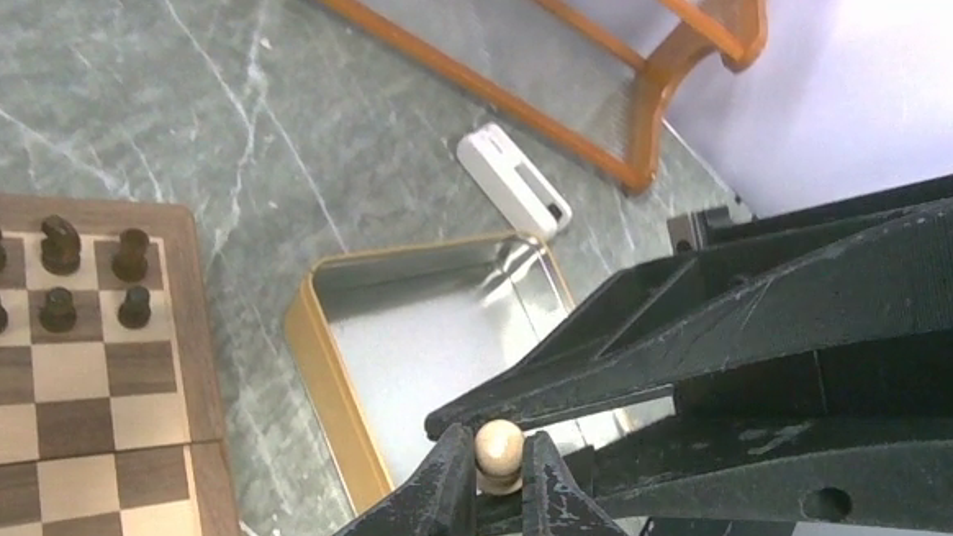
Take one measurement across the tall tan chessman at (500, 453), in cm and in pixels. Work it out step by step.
Actual size ≈ 1.6 cm
Opposite edges: (500, 420), (500, 494)
Apparent size = 494 - 420 = 74 px
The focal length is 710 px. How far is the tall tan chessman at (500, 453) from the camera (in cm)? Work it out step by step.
Distance from the camera = focal length * actual size / apparent size = 710 * 1.6 / 74 = 15.4 cm
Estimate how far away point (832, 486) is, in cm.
14.2
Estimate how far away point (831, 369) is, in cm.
15.1
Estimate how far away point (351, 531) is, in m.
0.09
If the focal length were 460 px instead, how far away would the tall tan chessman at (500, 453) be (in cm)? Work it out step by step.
Distance from the camera = focal length * actual size / apparent size = 460 * 1.6 / 74 = 9.9 cm
